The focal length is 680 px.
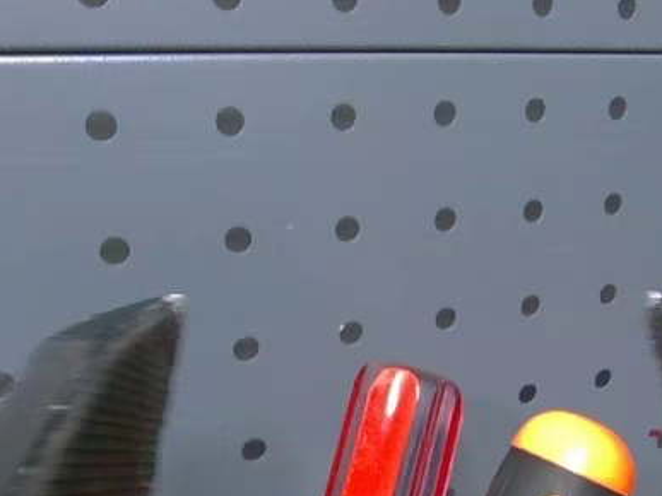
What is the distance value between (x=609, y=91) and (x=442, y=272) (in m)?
0.080

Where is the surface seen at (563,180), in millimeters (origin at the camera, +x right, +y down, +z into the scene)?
(74, -22, 212)

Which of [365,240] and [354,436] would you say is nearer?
[354,436]

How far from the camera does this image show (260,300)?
0.187 metres

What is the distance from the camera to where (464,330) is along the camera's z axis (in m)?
0.210

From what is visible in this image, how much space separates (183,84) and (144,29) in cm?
1.6

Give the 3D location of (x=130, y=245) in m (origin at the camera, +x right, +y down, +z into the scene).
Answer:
(-0.051, -0.001, 0.173)

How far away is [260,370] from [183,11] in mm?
97

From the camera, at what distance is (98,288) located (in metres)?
0.173

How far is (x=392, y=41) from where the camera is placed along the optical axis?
185 millimetres

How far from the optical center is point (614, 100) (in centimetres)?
21.3

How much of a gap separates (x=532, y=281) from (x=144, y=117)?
12.8 centimetres

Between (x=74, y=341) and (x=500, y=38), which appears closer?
(x=74, y=341)

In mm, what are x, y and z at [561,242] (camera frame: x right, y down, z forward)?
(75, -2, 216)

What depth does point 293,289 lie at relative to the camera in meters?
0.190

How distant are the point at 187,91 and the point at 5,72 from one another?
0.135ft

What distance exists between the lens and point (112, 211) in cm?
17.0

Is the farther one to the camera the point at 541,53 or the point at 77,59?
the point at 541,53

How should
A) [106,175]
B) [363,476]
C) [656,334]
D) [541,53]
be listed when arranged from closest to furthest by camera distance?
[656,334] → [363,476] → [106,175] → [541,53]

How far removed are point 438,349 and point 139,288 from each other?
9.2 centimetres

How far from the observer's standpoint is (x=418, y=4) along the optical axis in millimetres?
185

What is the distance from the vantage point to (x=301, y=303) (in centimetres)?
19.1

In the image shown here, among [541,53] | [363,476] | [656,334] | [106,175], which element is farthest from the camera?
[541,53]
